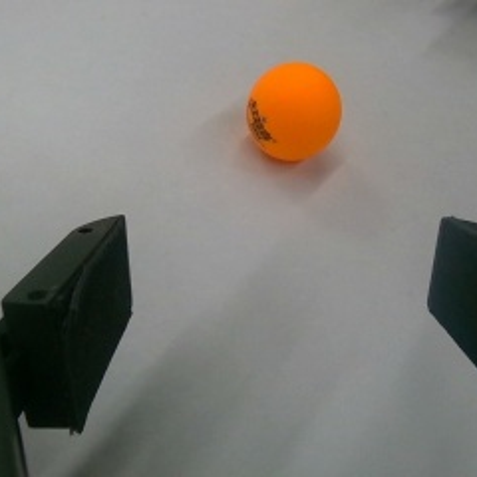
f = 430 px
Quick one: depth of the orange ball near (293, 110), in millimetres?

168 mm

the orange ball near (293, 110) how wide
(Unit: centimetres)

3.8 cm

